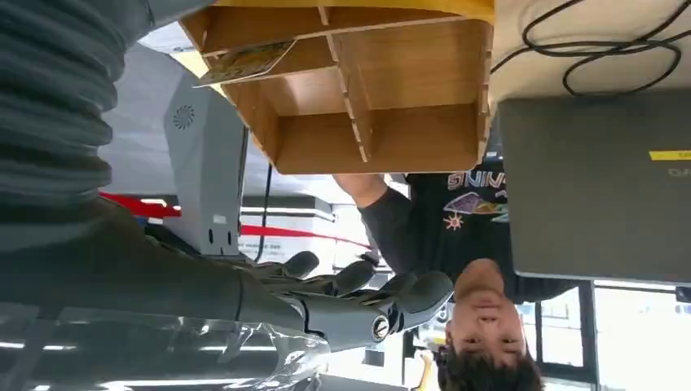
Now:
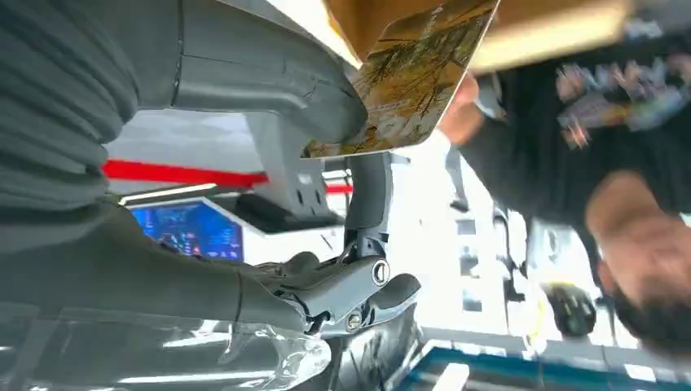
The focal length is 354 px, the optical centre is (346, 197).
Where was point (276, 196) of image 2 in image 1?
[186, 233]
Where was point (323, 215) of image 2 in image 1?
[231, 257]
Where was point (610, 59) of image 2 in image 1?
[487, 169]
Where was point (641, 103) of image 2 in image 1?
[503, 203]
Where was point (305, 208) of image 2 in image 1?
[214, 248]
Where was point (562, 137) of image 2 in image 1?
[446, 220]
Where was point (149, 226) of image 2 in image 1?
hidden
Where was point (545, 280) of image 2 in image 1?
[432, 338]
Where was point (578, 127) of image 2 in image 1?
[459, 214]
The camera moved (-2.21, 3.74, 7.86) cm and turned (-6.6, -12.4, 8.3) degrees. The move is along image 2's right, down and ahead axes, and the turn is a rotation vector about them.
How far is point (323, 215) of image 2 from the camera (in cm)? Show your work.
Same point in image 1: (231, 257)
Lens distortion: small
With the camera's turn undone = (231, 257) rotated by (6.6, 12.4, -8.3) degrees = (318, 224)
Disparity in y = 224 - 215 = 9 px, too small to triangulate
Depth ~ 125.0 cm
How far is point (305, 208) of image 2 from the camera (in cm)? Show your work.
Same point in image 1: (214, 248)
Lens distortion: small
With the camera's turn undone = (214, 248) rotated by (6.6, 12.4, -8.3) degrees = (302, 217)
Disparity in y = 217 - 208 = 9 px, too small to triangulate
Depth ~ 118.4 cm
